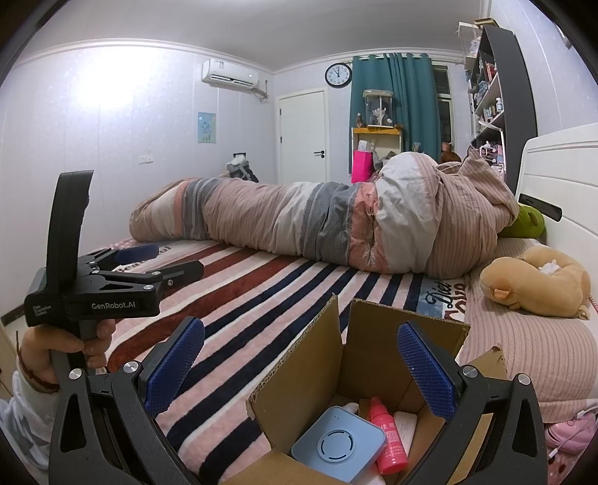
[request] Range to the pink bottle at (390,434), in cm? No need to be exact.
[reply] I'd say 19 cm.
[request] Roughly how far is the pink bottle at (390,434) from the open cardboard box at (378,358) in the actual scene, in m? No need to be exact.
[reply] About 0.10 m, straight-line.
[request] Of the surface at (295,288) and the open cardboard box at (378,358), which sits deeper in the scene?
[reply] The more distant is the surface at (295,288).
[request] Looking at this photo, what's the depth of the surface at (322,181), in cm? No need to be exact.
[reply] Depth: 329 cm.
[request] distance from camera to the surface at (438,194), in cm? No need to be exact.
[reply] It's 50 cm away.
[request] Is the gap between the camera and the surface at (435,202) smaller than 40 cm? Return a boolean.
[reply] False
